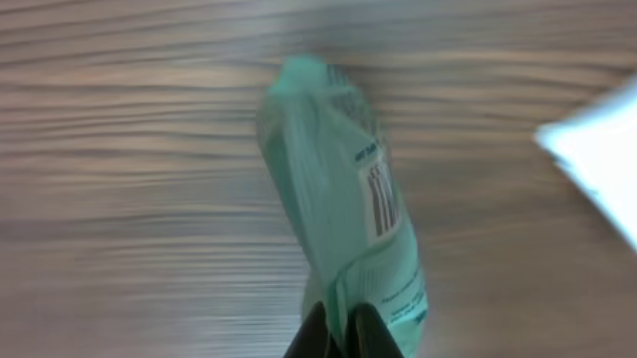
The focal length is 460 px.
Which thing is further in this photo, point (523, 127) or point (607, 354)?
point (607, 354)

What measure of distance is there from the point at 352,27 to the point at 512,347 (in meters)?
0.187

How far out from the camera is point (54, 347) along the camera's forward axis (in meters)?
0.254

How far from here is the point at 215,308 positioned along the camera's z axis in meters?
0.246

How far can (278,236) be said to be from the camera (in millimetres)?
234

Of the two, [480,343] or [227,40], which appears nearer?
[227,40]

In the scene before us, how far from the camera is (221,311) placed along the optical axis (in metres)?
0.246

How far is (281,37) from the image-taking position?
209mm

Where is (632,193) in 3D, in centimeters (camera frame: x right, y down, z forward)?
(14.5, 0.7, 20.5)

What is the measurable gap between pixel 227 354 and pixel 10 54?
18.0 centimetres

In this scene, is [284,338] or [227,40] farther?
[284,338]

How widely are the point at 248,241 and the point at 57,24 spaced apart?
133mm

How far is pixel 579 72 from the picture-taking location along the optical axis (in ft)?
0.683

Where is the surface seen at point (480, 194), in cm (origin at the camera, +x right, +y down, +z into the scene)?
(8.1, 0.8, 22.5)

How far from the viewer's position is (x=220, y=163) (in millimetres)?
225

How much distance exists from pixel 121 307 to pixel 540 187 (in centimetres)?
22.2

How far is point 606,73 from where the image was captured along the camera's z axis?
20.8 cm

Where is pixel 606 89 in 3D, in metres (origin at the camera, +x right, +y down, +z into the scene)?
(0.137, -0.043, 0.210)

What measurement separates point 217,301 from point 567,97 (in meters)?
0.201

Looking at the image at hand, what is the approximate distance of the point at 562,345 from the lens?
0.806 ft

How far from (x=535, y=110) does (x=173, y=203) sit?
7.11 inches
